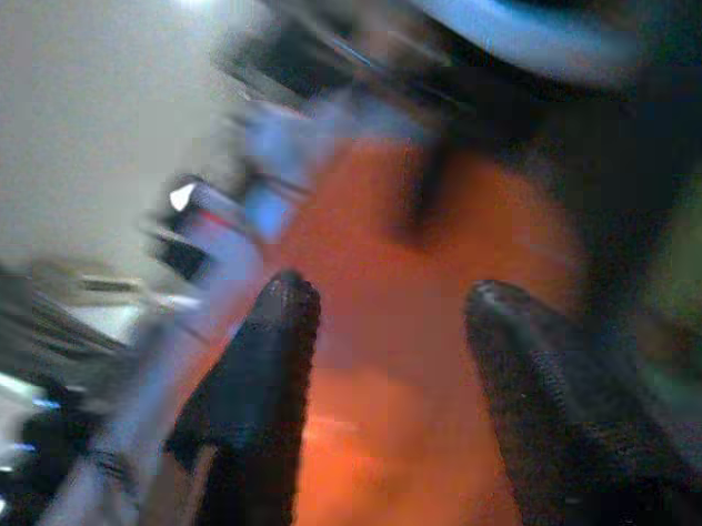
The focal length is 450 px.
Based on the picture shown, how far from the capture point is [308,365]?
0.269 feet

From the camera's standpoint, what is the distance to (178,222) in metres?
0.591

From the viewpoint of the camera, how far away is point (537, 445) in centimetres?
6.6

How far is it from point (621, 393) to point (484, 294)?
3.3cm

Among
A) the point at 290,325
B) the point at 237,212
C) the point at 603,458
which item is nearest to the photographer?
the point at 603,458

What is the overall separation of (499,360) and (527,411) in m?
0.013

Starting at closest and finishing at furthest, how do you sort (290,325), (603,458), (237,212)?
1. (603,458)
2. (290,325)
3. (237,212)

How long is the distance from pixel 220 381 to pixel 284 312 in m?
0.018

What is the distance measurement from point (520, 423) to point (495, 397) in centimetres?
1.1

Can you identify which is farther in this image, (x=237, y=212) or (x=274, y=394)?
(x=237, y=212)

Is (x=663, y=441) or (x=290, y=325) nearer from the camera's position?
(x=663, y=441)

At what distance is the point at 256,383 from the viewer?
6.4 centimetres

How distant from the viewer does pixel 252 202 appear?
540mm

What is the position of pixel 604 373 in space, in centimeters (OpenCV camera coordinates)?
(3.7, 1.6, 6.4)

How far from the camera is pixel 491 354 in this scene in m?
0.085

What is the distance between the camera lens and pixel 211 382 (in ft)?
0.218

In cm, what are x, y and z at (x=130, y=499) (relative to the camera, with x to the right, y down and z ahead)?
(-25.5, 27.4, 51.6)

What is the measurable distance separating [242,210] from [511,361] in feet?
1.619

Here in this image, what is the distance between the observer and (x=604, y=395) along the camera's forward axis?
0.061m

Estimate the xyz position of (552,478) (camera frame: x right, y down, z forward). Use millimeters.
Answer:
(29, 31, 63)

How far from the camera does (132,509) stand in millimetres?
523

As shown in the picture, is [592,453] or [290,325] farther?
[290,325]
